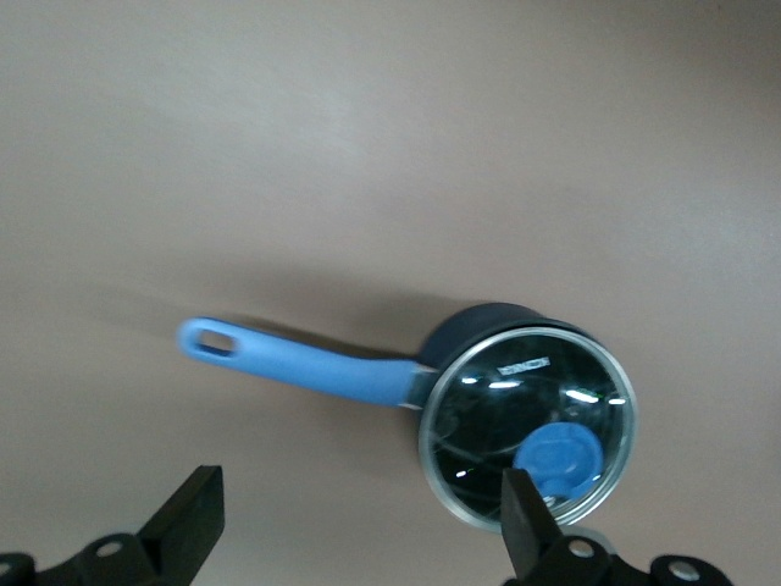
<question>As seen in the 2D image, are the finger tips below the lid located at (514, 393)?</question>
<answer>yes</answer>
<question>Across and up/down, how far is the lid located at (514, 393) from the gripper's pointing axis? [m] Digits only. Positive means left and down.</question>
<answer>(-0.103, 0.030)</answer>
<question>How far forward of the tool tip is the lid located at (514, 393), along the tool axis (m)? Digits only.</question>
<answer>0.202</answer>
